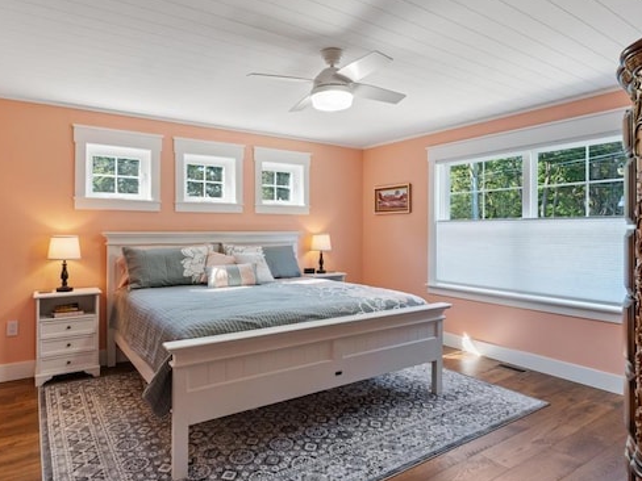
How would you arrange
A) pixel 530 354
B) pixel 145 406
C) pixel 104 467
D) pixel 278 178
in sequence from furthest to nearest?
pixel 278 178, pixel 530 354, pixel 145 406, pixel 104 467

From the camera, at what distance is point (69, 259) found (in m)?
3.48

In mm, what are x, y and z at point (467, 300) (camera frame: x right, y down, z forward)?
(1544, 630, 4536)

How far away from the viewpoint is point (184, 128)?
14.1 ft

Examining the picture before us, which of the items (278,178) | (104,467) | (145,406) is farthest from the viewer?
(278,178)

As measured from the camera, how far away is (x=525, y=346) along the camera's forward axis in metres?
4.04

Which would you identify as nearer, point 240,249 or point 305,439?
point 305,439

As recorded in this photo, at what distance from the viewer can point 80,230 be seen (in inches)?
148

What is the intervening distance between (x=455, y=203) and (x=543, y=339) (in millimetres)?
1637

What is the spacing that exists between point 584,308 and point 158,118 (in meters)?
4.25

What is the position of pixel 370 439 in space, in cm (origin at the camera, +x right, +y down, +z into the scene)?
(29, 119, 256)

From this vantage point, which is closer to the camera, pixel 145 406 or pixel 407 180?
pixel 145 406

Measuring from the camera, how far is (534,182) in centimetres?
404

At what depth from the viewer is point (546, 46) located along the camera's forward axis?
8.71 ft

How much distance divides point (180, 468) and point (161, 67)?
2.52 meters

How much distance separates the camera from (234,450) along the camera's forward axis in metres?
2.40

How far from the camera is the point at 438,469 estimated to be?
2.29 m

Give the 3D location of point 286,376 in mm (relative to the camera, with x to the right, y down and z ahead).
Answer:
(-211, 806, 2492)

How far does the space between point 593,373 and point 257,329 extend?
9.52ft

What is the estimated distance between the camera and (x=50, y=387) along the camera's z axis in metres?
3.26

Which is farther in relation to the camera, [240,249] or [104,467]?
[240,249]

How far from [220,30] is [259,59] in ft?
1.40

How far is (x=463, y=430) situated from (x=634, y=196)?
7.14ft
